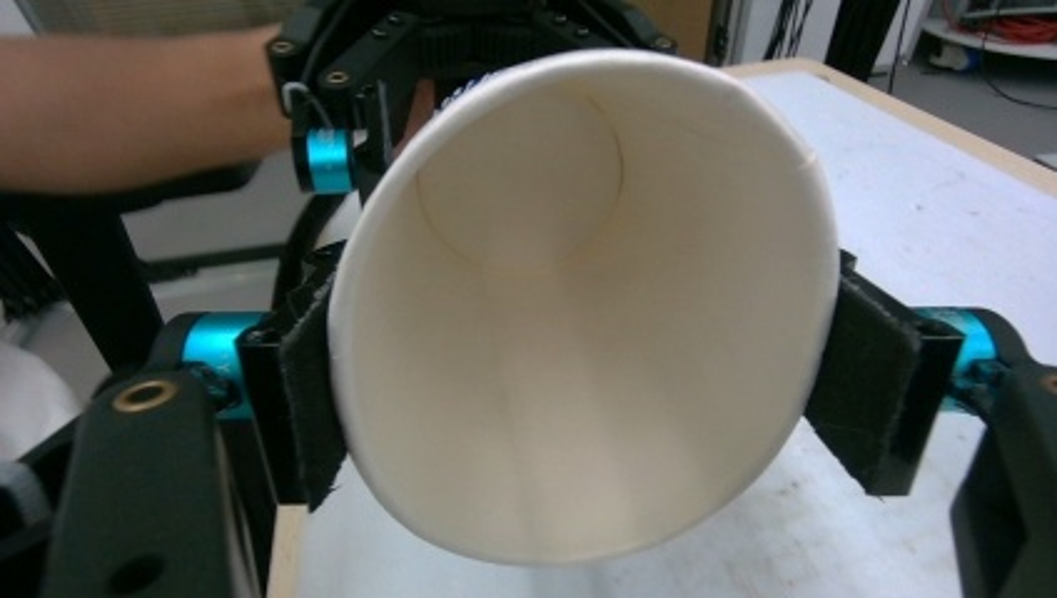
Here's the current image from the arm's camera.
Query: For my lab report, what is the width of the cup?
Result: 3.2 in
